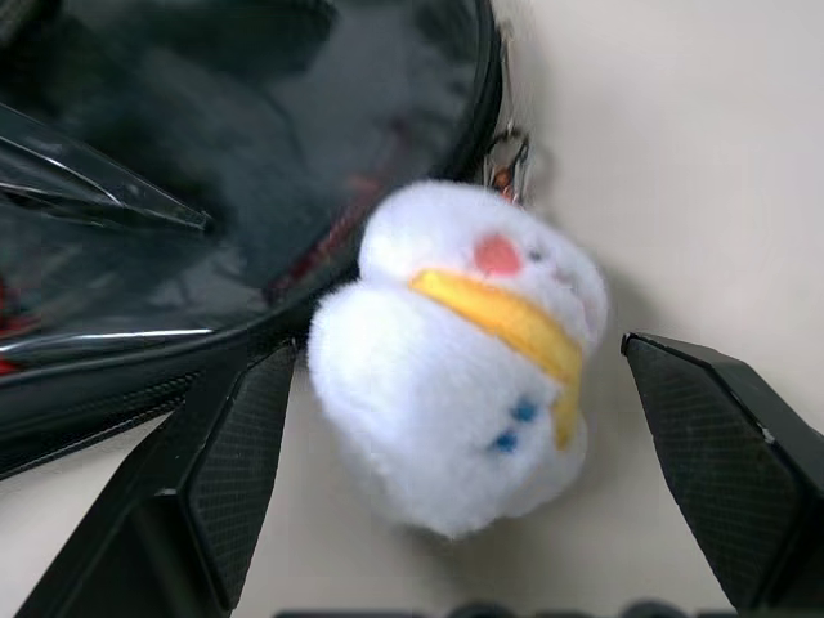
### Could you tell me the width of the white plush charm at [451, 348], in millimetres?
48 millimetres

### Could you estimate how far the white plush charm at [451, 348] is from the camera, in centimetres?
7.8 centimetres

